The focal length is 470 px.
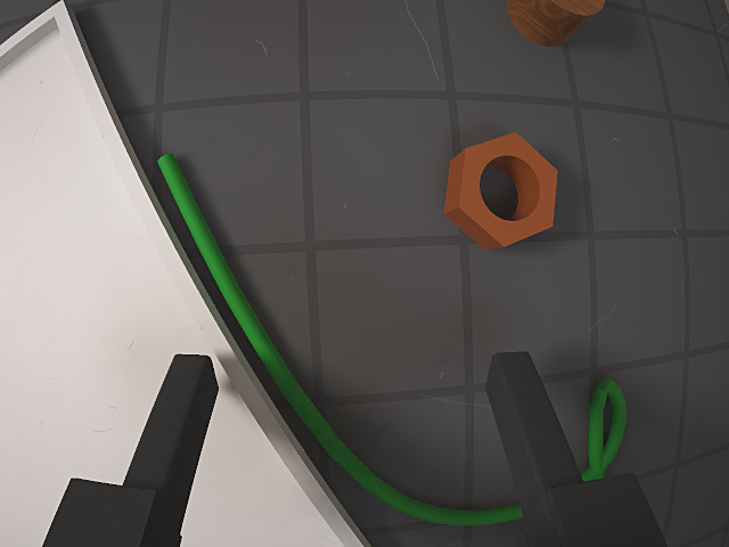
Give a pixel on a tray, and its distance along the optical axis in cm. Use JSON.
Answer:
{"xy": [56, 318], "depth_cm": 13.7}

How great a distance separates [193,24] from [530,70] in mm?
125

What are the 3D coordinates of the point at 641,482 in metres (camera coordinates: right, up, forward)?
(0.119, -0.089, 0.163)

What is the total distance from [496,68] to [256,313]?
121 millimetres

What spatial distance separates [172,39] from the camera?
5.67 inches

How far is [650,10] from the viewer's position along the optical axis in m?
0.165

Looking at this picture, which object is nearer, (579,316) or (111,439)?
(111,439)

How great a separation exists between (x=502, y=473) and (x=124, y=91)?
0.193 meters

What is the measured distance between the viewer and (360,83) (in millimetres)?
151

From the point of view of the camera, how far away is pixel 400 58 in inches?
6.00

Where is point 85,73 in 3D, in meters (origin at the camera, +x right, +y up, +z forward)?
(-0.095, 0.069, 0.131)

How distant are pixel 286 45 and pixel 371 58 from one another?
0.099 feet

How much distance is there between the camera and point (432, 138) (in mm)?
153

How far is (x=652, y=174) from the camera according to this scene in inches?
6.43

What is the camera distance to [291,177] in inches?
5.85

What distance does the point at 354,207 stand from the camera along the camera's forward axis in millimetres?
151

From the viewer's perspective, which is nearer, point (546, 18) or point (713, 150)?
point (546, 18)

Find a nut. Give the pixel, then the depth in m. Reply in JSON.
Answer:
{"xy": [525, 179], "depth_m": 0.147}
